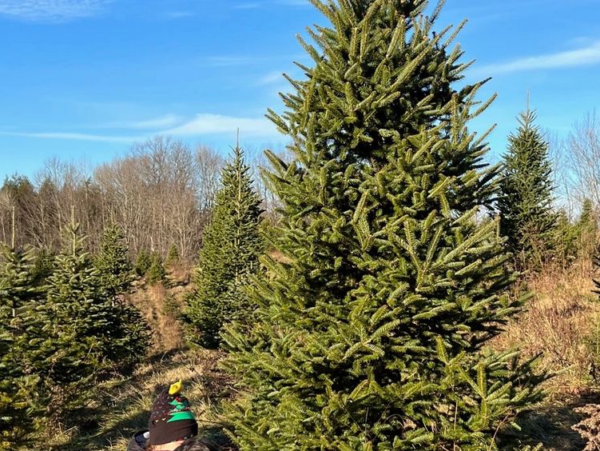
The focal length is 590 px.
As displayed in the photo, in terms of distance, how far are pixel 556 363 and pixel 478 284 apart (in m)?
6.07

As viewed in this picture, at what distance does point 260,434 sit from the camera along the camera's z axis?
3795 millimetres

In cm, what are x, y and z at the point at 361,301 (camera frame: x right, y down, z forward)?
(37, 46, 354)

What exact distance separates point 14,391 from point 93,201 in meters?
54.0

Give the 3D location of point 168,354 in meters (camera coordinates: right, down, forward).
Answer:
(-3.97, 3.95, 18.17)

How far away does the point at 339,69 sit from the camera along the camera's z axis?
13.7 ft

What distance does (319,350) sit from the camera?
3.53m

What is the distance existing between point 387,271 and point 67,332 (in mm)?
10339

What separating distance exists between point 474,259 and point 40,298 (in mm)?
11651

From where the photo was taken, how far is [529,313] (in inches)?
421

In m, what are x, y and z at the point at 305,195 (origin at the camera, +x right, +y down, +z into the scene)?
(0.04, -0.19, 3.96)

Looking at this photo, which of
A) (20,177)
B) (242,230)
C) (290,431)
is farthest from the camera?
(20,177)

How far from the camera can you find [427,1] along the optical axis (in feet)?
14.6

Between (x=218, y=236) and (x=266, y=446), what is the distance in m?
14.7

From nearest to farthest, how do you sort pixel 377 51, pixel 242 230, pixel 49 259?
pixel 377 51 < pixel 242 230 < pixel 49 259

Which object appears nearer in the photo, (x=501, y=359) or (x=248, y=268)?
(x=501, y=359)

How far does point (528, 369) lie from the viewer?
145 inches

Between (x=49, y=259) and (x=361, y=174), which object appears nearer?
(x=361, y=174)

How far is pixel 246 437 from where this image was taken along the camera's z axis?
12.9ft

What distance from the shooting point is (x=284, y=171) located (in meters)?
4.17

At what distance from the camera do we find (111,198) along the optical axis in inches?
2328

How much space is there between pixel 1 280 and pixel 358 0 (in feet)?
27.4

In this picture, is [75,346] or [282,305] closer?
[282,305]
